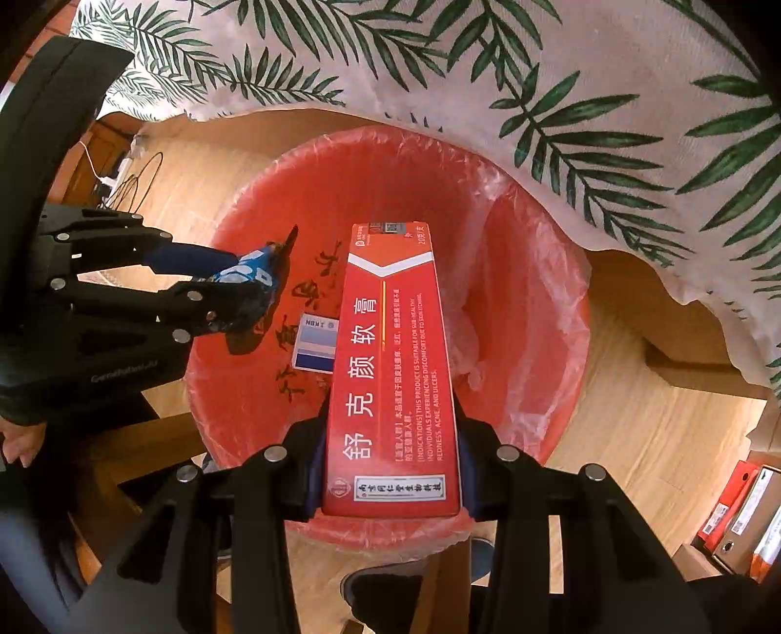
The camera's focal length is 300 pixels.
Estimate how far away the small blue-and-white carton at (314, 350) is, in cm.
35.9
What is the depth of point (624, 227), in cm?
9.6
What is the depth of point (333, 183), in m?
0.23
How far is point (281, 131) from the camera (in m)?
0.55
